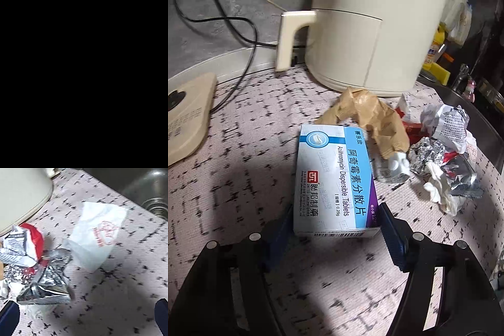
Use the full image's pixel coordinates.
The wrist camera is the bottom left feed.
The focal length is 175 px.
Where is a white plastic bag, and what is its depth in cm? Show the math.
Location: (97, 235)
Edge pixels: (78, 266), (108, 203)
Apparent size = √((108 − 78)² + (266 − 203)²) = 70 px
Actual size ≈ 10.9 cm
Depth = focal length × actual size ÷ apparent size = 175 × 10.9 ÷ 70 = 27.2 cm
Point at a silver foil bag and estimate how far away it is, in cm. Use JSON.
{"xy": [49, 280], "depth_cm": 22.1}
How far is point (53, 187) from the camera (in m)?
0.377
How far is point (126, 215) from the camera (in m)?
0.268
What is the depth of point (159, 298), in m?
0.189
